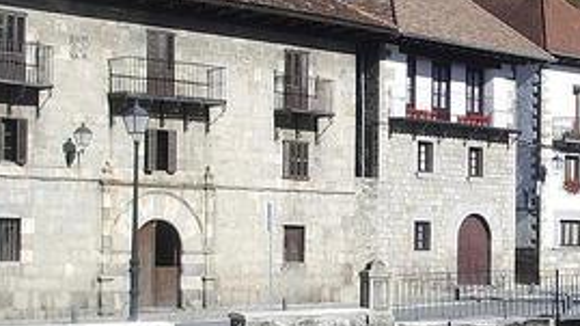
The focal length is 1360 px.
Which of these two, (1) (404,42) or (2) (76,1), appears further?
(1) (404,42)

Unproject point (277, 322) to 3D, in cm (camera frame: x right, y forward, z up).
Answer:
(-23, 2513, -295)

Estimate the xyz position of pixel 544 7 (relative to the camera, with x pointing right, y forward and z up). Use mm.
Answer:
(8546, 45211, 5225)

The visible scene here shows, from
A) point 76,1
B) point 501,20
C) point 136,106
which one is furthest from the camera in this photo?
point 501,20

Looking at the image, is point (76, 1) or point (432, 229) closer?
point (76, 1)

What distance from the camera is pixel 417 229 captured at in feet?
127

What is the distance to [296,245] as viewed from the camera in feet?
113

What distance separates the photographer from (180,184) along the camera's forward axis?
3215 cm

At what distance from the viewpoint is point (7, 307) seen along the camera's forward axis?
29143 millimetres

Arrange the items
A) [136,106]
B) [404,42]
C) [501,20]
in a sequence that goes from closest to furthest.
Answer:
[136,106] → [404,42] → [501,20]

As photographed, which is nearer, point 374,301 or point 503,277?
point 374,301

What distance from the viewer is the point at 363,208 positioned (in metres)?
36.9

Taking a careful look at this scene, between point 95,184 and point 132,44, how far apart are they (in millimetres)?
3363

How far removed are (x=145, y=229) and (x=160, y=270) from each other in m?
1.06

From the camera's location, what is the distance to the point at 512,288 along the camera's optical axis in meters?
39.4

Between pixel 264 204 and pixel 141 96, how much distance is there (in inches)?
175

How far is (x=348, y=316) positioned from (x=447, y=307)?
692 cm

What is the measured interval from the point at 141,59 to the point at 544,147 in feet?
52.0

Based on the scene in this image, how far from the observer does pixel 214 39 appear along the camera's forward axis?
3289cm

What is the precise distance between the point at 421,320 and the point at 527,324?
2.41 metres

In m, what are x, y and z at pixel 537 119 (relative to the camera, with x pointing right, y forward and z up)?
(7.78, 42.23, 1.36)

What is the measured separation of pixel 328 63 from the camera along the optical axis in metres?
35.3

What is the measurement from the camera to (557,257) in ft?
139
